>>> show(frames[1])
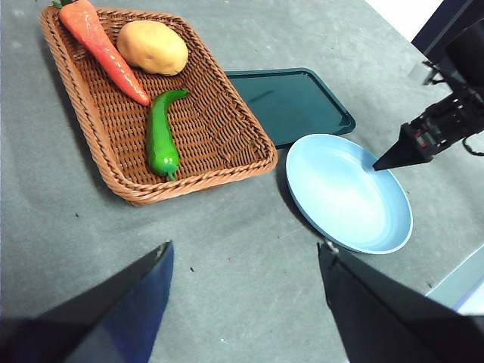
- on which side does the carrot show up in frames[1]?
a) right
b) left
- b
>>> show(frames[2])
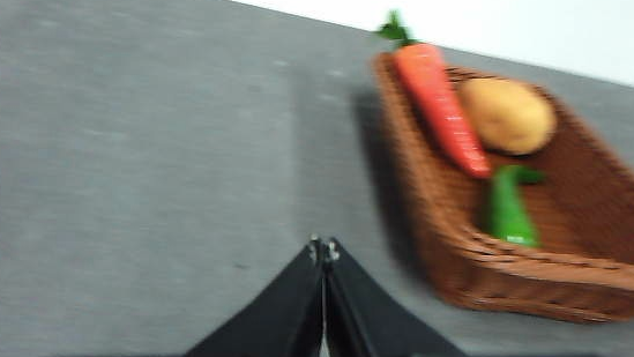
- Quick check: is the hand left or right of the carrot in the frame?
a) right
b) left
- b
